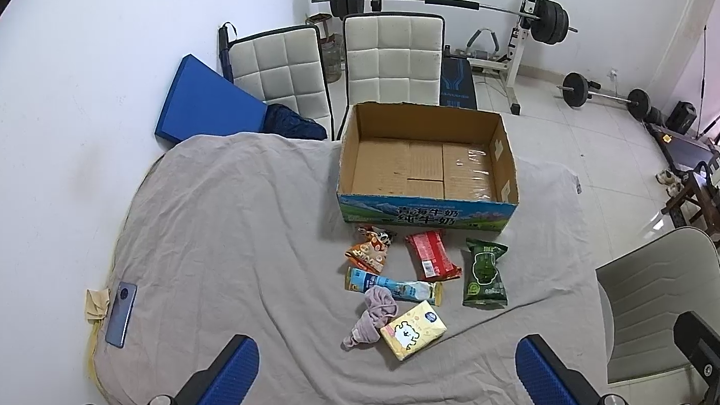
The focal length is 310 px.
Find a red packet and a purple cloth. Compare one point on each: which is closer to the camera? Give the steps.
Red packet: at (431, 256), depth ≈ 56.3 cm
Purple cloth: at (373, 315), depth ≈ 49.8 cm
Depths: 49.8 < 56.3
Answer: purple cloth
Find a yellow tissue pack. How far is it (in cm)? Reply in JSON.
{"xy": [413, 330], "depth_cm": 47.8}
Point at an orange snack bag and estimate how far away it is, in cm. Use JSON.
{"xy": [368, 249], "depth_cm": 55.0}
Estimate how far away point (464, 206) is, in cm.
53.0
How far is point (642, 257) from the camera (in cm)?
67.9
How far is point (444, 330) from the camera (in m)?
0.480
